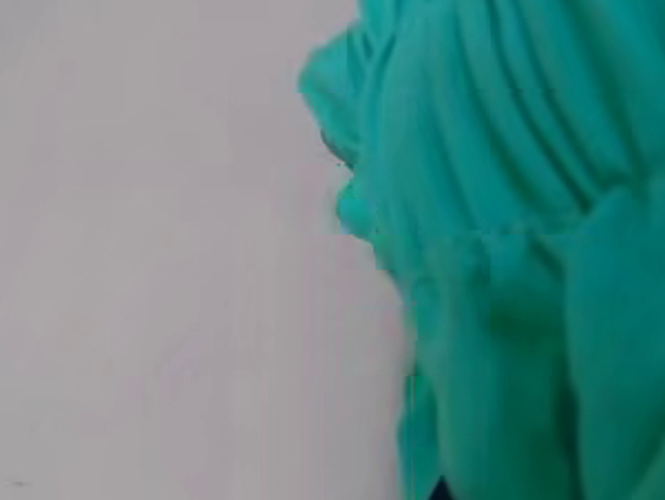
| proximity winner pixel column 62, row 184 vs pixel column 146, row 346 | pixel column 146, row 346 |
| pixel column 204, row 34 distance from viewpoint (cm) | 31.4 |
| pixel column 323, row 494 camera range (cm) | 22.0 |
| distance between pixel column 602, row 136 and pixel column 204, row 34 (cm) | 26.3 |
